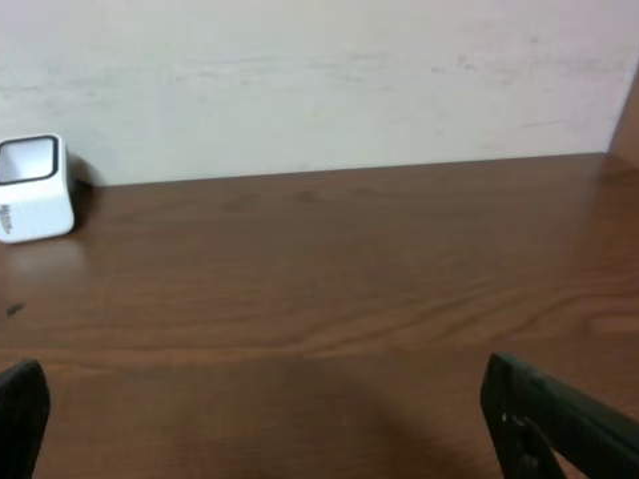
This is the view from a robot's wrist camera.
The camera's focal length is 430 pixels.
What forward distance along the approach axis separates the fingertips from the white scanner seen at <29, 186> (inches)? Roughly is fine. ~15in
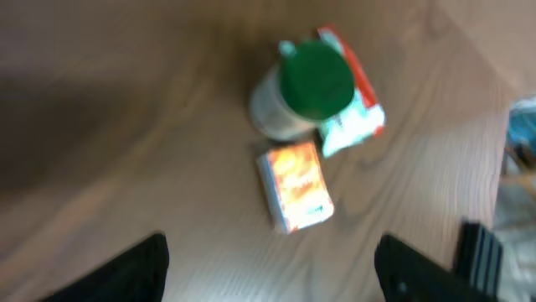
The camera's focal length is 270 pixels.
What forward distance along the approach axis separates the fingertips from the white packet seen at <356, 113> (inches)? Roughly is fine. ~9in
